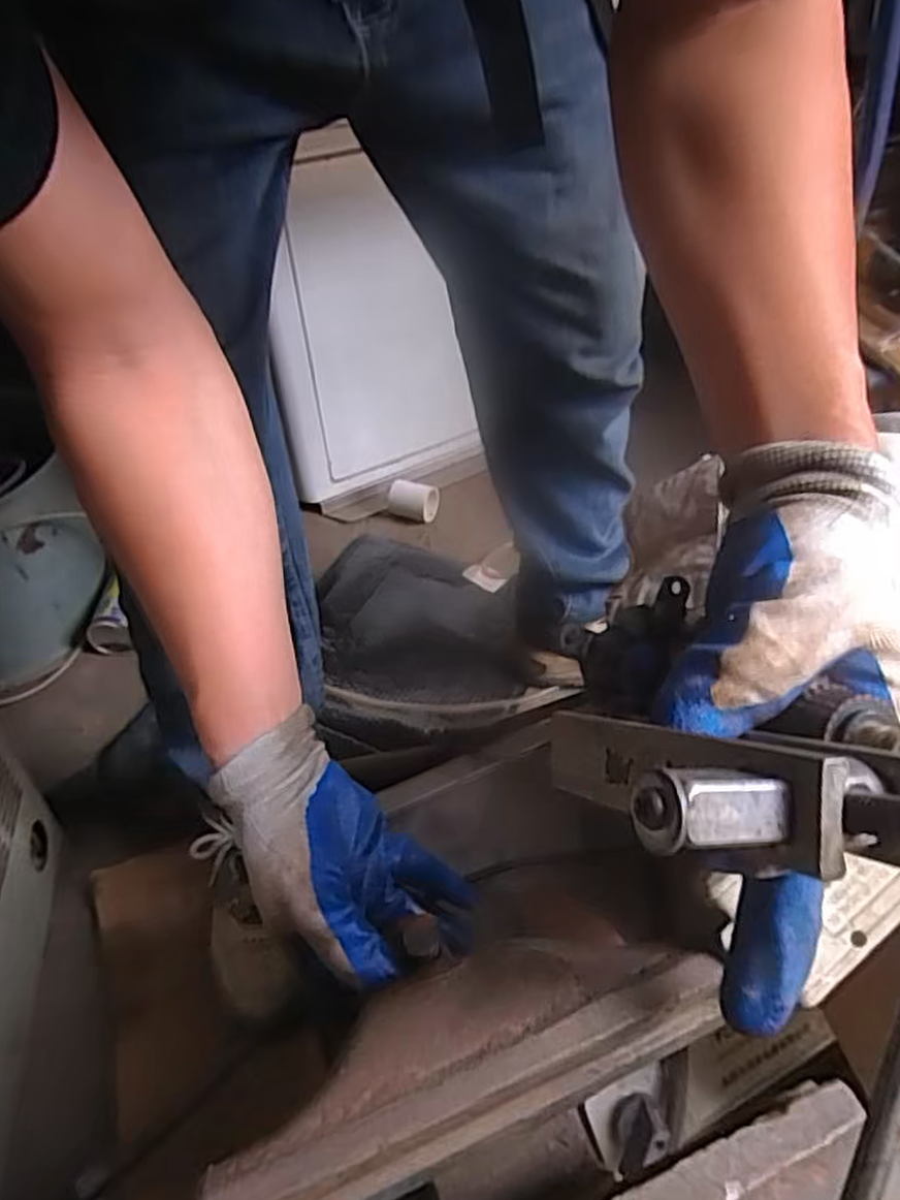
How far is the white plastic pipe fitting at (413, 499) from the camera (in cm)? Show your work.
Endpoints: (386, 497), (438, 508)
Physical span: about 8.5 cm
Span in pixels = sqrt((438 - 386)^2 + (508 - 497)^2) = 53 px
Focal length: about 770 px
Depth = focal length * physical span / span in pixels = 770 * 8.5 / 53 = 123.5 cm
